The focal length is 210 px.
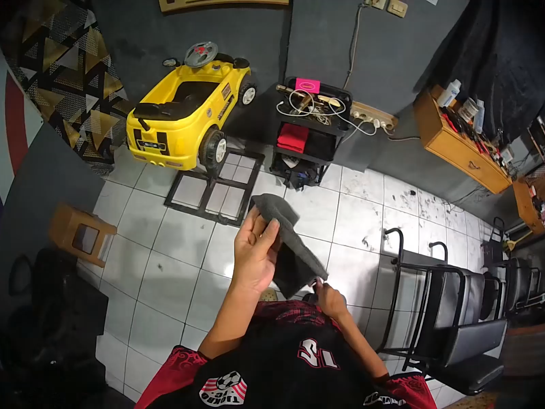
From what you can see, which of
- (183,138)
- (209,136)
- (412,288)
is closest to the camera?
(183,138)

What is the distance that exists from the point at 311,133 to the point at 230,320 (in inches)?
45.48

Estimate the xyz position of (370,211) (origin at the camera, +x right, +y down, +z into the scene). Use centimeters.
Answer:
(73.1, 4.9, 144.8)

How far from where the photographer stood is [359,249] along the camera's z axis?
132.1 cm

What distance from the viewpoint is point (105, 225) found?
49.12 inches

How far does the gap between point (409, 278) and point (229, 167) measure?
163.8cm

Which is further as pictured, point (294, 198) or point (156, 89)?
point (294, 198)

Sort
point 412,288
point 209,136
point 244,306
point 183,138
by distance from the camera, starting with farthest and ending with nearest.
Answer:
point 412,288
point 209,136
point 183,138
point 244,306

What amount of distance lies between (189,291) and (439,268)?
4.721ft

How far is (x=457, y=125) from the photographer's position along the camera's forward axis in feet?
2.068

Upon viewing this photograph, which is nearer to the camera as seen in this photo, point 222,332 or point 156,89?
point 222,332

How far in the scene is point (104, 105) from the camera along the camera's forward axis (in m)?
1.219

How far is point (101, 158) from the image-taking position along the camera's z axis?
1.234 meters

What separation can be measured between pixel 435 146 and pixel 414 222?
35.17 inches

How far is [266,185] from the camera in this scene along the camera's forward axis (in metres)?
1.464

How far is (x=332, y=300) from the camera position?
458 mm

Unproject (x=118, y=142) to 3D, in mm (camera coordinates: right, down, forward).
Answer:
(-1439, -594, 1509)

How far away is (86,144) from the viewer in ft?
3.670

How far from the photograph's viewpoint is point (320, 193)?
1.459 meters

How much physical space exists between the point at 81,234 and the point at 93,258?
0.254 metres

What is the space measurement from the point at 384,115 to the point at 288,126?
0.587 meters

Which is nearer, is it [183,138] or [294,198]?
[183,138]

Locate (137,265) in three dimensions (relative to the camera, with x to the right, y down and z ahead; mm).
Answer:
(-948, 423, 1208)
